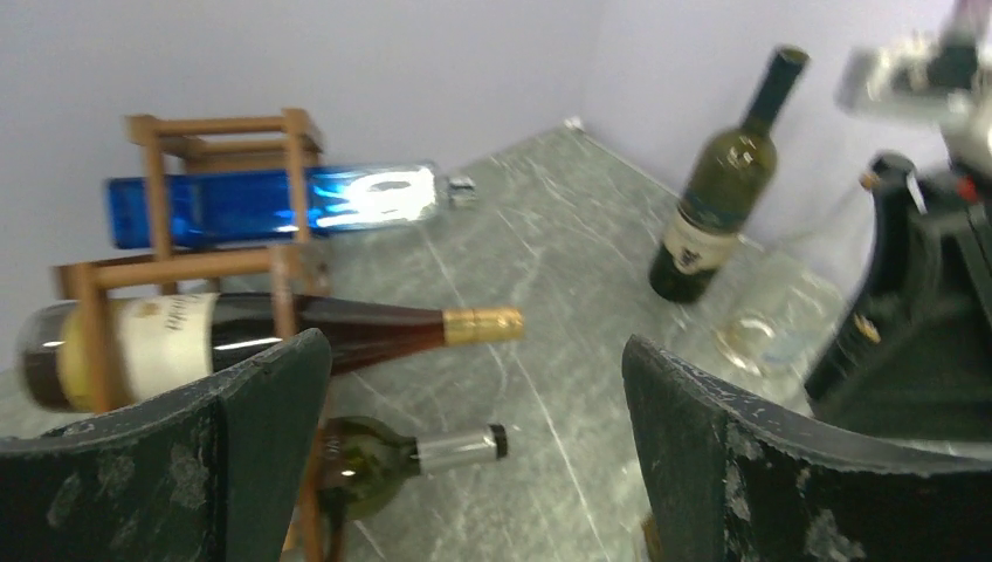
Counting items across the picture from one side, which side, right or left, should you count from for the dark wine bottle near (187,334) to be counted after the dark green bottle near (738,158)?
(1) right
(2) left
1
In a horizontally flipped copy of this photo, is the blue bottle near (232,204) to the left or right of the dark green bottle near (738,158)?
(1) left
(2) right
2
